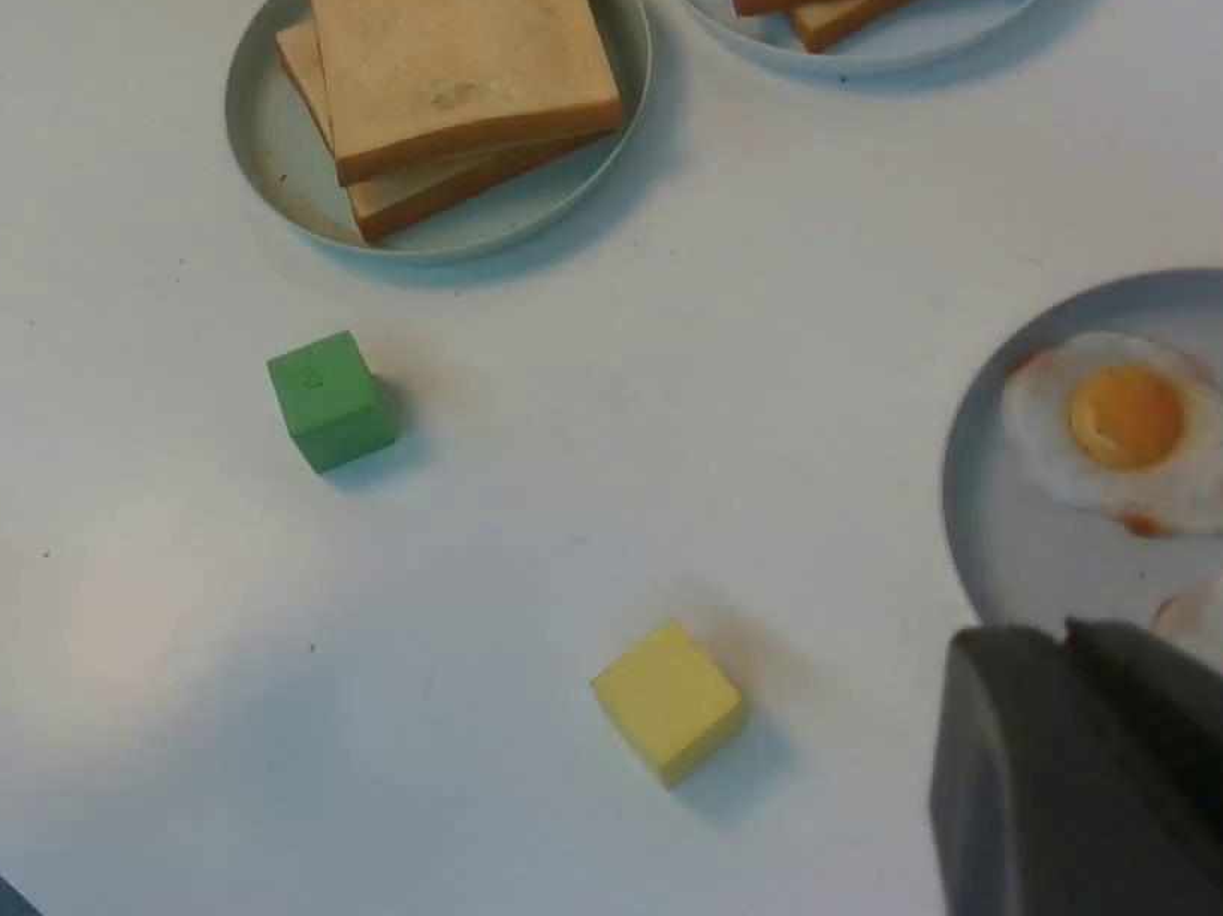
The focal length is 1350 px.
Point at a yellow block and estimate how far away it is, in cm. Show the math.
Pixel: (667, 697)
Endpoints: (626, 652), (712, 752)
Size in the image = √((712 - 626)² + (752 - 652)²) = 132 px
Real size ≈ 4.2 cm
Distance = focal length · real size / size in the image = 1350 · 4.2 / 132 = 43.0 cm
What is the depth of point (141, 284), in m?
0.584
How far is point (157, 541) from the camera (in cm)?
52.5
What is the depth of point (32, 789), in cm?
48.7
